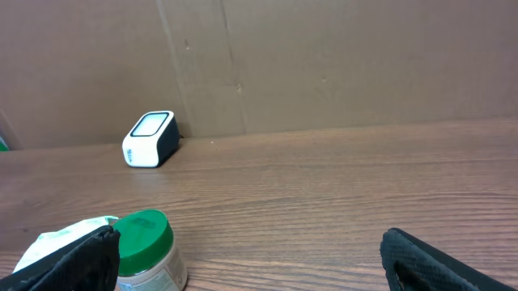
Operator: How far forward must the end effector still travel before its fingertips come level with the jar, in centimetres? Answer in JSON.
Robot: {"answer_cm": 10.2}
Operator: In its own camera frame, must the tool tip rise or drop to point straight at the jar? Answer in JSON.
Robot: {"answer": "down"}
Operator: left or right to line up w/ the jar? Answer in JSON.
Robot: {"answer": "left"}
